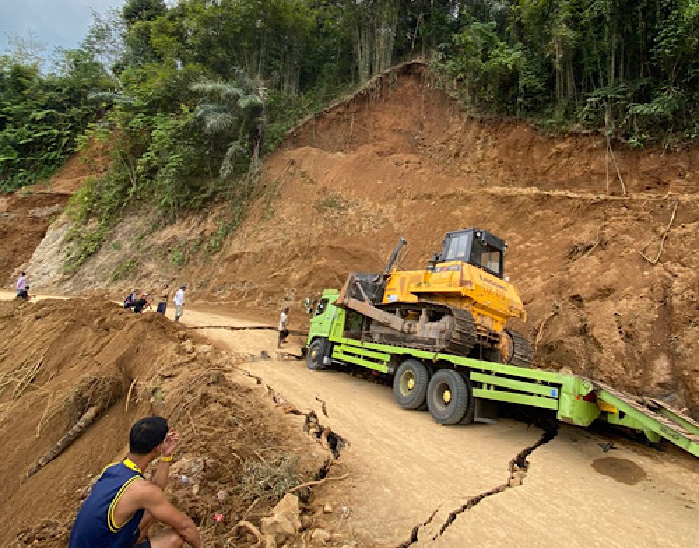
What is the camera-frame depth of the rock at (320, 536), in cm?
369.7
